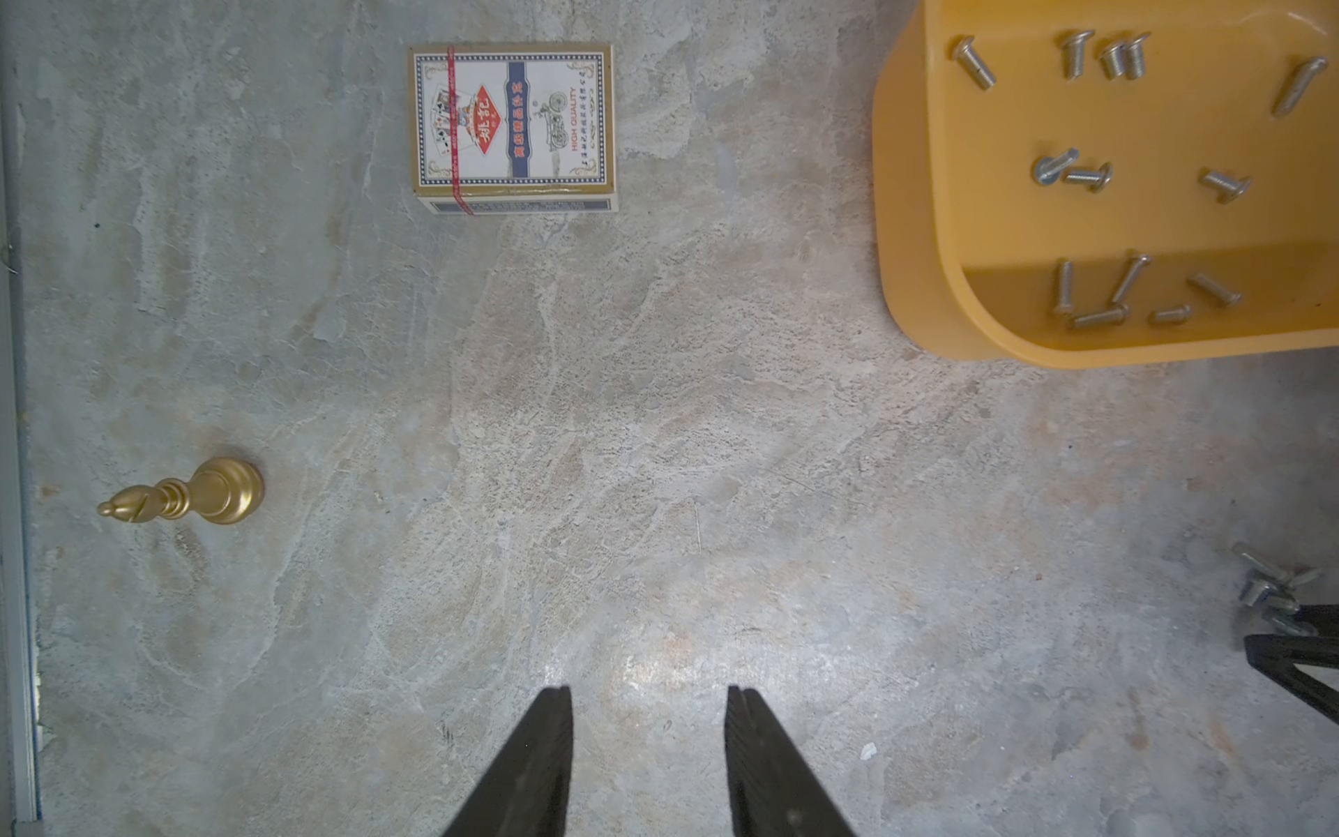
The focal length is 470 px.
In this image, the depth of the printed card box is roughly 19.9 centimeters.
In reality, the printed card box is 8.4 centimeters wide.
